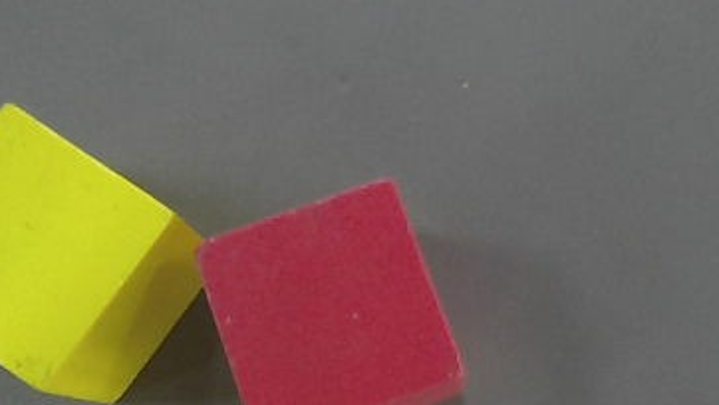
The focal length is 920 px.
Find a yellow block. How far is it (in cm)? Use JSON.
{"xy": [38, 255], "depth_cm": 20.9}
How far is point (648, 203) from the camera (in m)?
0.265
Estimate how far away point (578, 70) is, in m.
0.271
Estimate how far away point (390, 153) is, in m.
0.267
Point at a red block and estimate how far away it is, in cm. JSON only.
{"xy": [324, 304], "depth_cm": 20.7}
